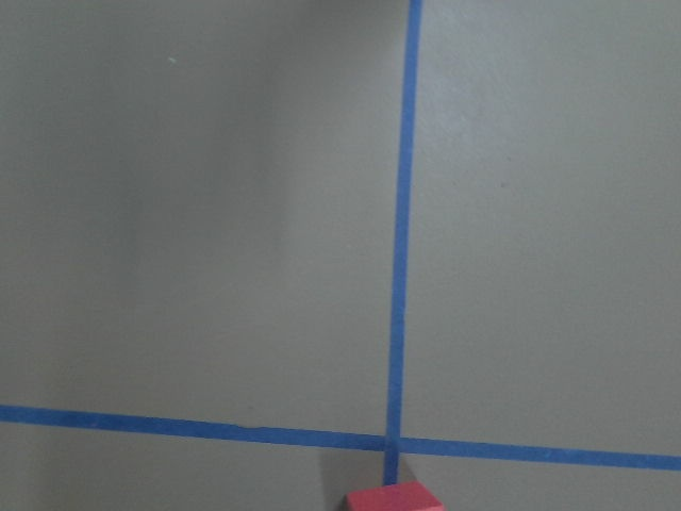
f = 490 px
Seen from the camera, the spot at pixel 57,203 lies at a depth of 32.4 centimetres.
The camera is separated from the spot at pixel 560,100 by 37.9 centimetres.
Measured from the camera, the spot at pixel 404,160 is 35.7 centimetres away.
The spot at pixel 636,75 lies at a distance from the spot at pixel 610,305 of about 18.6 centimetres.
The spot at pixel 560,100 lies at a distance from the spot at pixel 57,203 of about 36.8 centimetres.
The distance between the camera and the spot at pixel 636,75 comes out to 39.0 centimetres.
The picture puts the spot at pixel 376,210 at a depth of 34.9 centimetres.
